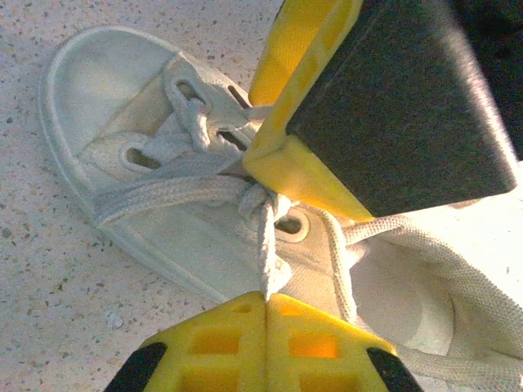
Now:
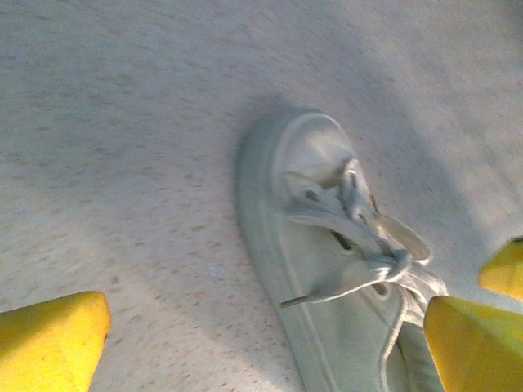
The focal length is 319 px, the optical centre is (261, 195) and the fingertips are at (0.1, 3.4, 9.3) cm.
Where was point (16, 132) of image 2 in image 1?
out of view
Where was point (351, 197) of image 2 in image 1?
[191, 117]
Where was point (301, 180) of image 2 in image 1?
[110, 145]
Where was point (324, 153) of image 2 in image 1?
[120, 86]
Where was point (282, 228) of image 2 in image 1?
[127, 227]
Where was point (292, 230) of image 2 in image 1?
[137, 224]
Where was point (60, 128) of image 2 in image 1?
out of view
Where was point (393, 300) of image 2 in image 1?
[315, 230]
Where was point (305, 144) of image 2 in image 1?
[83, 92]
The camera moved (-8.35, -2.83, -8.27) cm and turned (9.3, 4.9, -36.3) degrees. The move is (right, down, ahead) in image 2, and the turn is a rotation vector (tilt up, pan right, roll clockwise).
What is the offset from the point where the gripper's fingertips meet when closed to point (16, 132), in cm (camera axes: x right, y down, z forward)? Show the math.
Same point in image 1: out of view, so can't triangulate
Estimated depth ≈ 19.4 cm
Right of the camera ≈ -15.1 cm
Down from the camera ≈ -3.9 cm
Offset = (right, down, depth) - fingertips = (-15.1, -3.9, 19.4) - (0.1, 3.4, 9.3) = (-15.2, -7.3, 10.1) cm
Between the fingers? no
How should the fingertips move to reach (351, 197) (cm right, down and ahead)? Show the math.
Same point in image 1: (191, 117)
Lens distortion: small
Without the rotation = (191, 117) rotated by (-9.3, -4.9, 36.3) degrees = (210, 132)
Disparity in x = 210 - 351 = -141 px
Pixels from centre = 210 - 261 = -51 px
Depth = (focal length * move right - pixels from centre * move ahead) / disparity = (319 * (-8.35) - (-51) * (-8.27)) / (-141) = (-2663.65 - 421.77) / (-141) = -3085.42 / (-141) = 21.9 cm
Right of the camera = (x - centre x) * depth / focal length = (351 - 261) * 21.9 / 319 = 6.2 cm
Down from the camera = (y - centre y) * depth / focal length = (197 - 195) * 21.9 / 319 = 0.1 cm
Offset = (right, down, depth) - fingertips = (6.2, 0.1, 21.9) - (0.1, 3.4, 9.3) = (6.1, -3.3, 12.6) cm
Between the fingers? no
